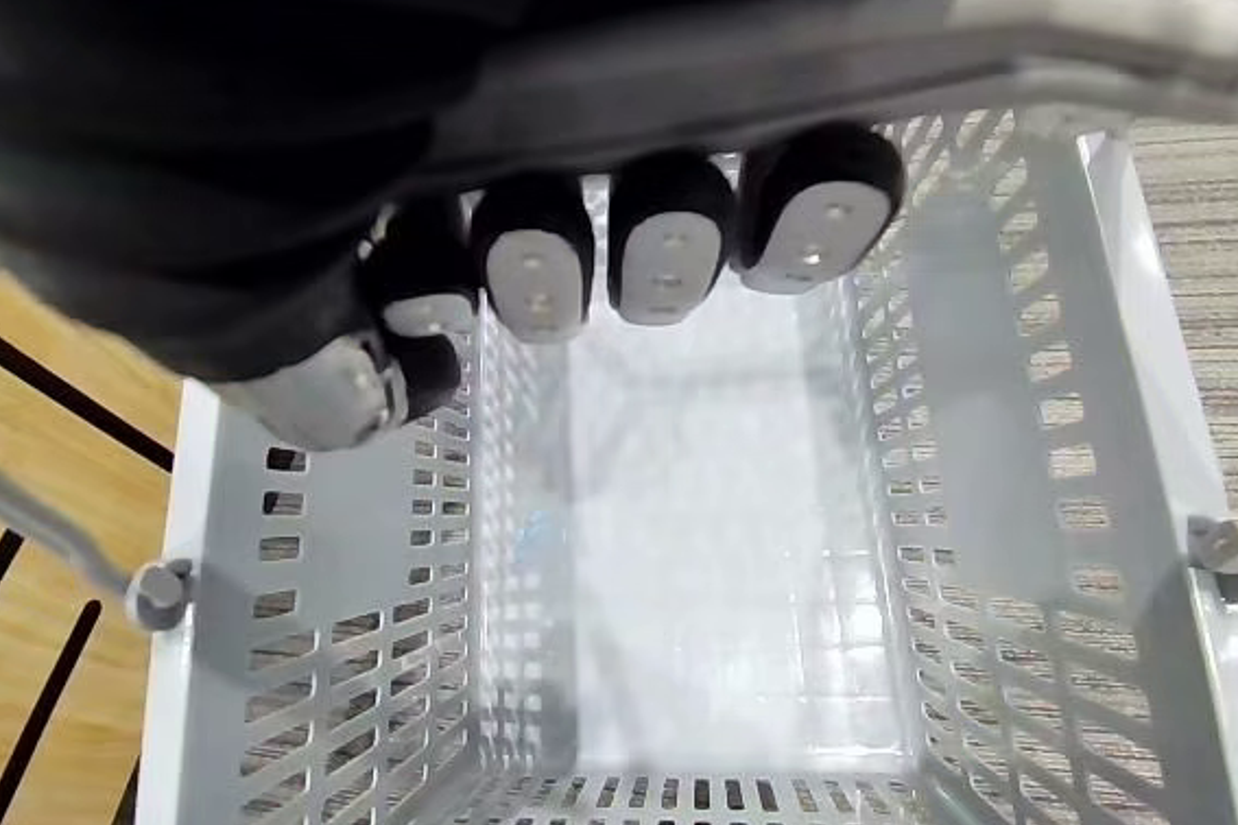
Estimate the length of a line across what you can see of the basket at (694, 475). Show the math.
Real size ≈ 26.0 cm
Edges: (175, 475), (1217, 475)
Size in pixels = 1217 − 175 = 1042 px
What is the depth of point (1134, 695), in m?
0.15
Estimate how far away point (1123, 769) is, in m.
0.16
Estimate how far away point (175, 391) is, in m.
0.51
